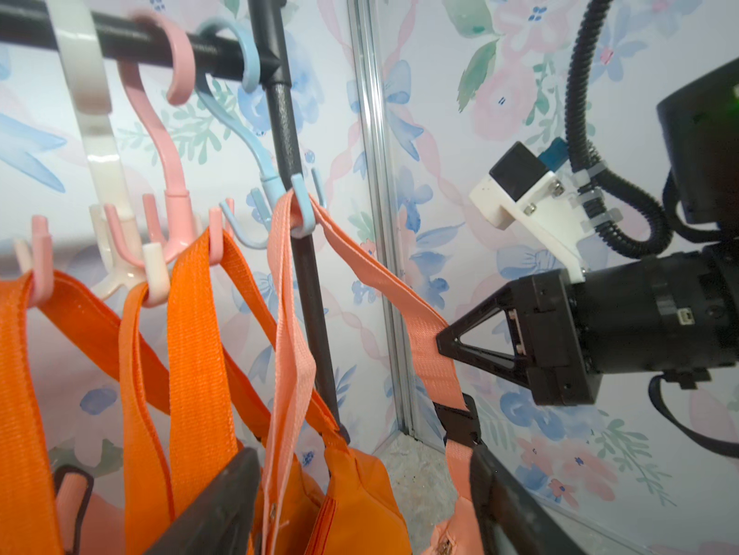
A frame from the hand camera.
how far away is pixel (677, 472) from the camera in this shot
roughly 420 millimeters

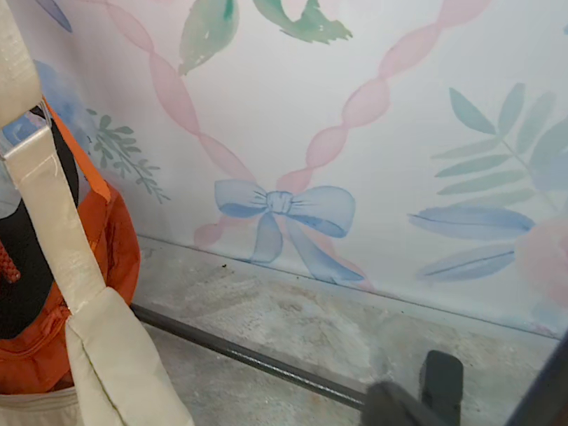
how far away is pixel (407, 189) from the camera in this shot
roughly 485 millimeters

